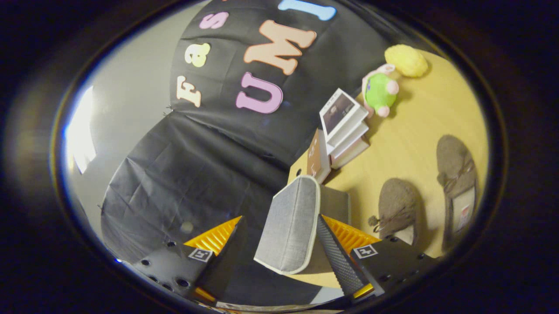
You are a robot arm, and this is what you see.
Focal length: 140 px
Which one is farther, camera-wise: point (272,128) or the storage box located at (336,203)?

The more distant is point (272,128).

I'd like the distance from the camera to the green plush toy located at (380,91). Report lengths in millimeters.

I'd estimate 288 millimeters.

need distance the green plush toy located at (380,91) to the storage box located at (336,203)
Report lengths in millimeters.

About 377 millimeters apart.

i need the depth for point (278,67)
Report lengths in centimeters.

It's roughly 64.3 centimeters from the lens.

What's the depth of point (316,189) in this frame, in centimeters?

Estimated at 28.7 centimeters.

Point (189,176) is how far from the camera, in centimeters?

87.6 centimeters or so.

